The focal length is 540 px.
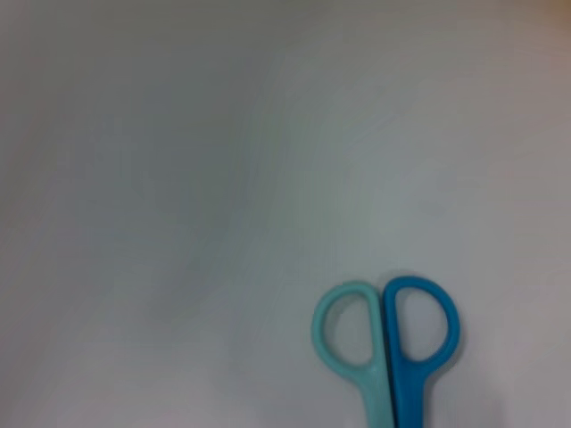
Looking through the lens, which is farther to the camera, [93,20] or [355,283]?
[93,20]

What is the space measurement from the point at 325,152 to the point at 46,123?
117 millimetres

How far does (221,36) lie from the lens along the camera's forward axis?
22.5 cm

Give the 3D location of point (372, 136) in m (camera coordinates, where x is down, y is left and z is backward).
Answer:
(-0.031, -0.032, -0.212)

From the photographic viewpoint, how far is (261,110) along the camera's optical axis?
218 mm

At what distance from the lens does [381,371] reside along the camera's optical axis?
0.633 feet

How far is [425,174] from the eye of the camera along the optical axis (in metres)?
0.207

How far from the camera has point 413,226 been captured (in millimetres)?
205

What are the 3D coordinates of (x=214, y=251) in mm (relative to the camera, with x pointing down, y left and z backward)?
(14, 30, -211)

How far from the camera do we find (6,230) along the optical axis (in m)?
0.221

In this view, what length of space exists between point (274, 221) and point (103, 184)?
0.071 metres

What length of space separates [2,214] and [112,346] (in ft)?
0.236

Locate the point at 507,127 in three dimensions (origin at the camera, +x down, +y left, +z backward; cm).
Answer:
(-3.3, -8.2, -20.7)

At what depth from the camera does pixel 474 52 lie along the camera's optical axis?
0.212 m

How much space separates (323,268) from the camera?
0.206 metres

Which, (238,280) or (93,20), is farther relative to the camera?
(93,20)

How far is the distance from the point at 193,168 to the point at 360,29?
0.287 feet

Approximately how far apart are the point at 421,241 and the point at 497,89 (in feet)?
0.215

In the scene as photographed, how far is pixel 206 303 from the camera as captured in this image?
0.208 m

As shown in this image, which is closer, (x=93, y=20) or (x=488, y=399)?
(x=488, y=399)
